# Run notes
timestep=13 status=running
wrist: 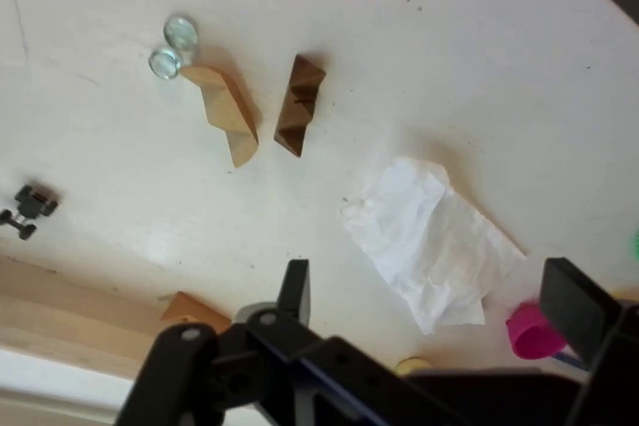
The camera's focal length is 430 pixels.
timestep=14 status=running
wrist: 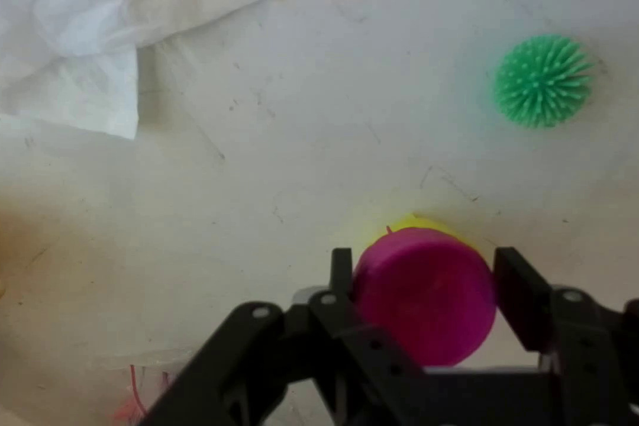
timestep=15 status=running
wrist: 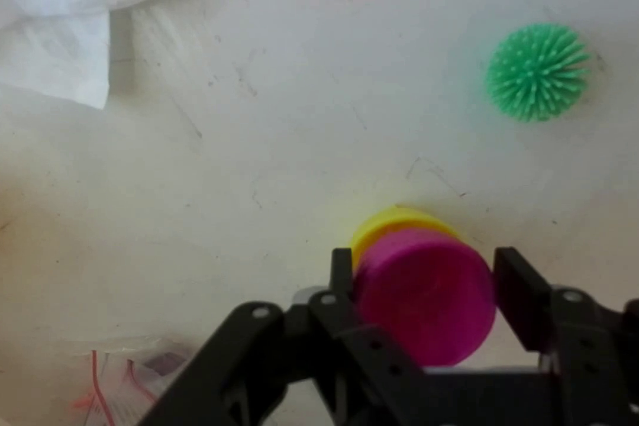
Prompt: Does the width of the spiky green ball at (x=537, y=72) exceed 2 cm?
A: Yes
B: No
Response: A

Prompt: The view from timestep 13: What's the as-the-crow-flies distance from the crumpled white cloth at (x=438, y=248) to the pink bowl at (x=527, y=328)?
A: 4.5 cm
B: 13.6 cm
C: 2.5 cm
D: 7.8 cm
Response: B

